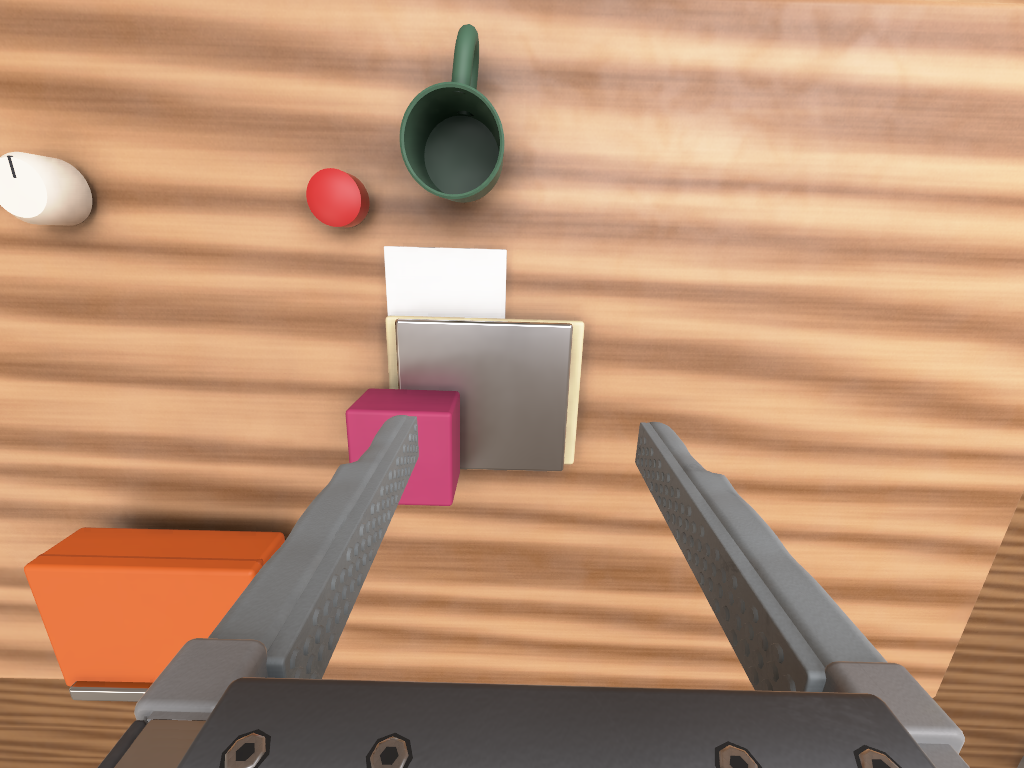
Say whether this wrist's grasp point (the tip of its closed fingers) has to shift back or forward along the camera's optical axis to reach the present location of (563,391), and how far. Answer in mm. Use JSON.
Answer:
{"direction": "forward", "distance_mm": 172}

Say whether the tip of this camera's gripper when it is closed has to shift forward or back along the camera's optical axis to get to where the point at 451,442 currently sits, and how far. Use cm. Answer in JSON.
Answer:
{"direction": "forward", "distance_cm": 13.2}

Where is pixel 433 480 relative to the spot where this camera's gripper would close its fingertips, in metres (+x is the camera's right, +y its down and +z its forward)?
(-0.059, 0.045, 0.138)

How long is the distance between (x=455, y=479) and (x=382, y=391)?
8.4cm

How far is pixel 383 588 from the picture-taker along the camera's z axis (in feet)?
1.395

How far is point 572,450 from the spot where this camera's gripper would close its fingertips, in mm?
208

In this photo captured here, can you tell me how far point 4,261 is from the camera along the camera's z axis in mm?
334

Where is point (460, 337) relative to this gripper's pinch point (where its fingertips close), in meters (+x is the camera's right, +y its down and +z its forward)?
(-0.043, -0.055, 0.160)

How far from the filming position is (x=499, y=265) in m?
0.331

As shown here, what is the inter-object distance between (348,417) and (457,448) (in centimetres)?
8.1

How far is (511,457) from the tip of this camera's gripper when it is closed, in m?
0.192

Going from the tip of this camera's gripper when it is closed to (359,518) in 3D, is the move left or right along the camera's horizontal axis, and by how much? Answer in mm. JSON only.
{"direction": "left", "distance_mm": 41}

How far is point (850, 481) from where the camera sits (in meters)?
0.389

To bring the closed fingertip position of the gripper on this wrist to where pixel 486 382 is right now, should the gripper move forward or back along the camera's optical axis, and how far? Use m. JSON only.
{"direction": "forward", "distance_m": 0.170}

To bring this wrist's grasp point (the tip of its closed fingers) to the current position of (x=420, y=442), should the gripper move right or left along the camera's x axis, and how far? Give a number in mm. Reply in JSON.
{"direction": "left", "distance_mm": 66}

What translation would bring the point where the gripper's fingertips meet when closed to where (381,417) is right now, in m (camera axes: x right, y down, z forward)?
(-0.091, 0.001, 0.125)

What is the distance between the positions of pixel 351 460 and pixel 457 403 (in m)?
0.081

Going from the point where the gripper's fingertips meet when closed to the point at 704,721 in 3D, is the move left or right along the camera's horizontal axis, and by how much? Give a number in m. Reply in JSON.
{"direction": "right", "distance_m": 0.016}

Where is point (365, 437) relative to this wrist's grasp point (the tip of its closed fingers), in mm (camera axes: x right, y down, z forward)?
(-103, 15, 129)

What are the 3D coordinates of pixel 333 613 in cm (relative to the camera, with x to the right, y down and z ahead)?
(-3.5, 4.6, 8.9)
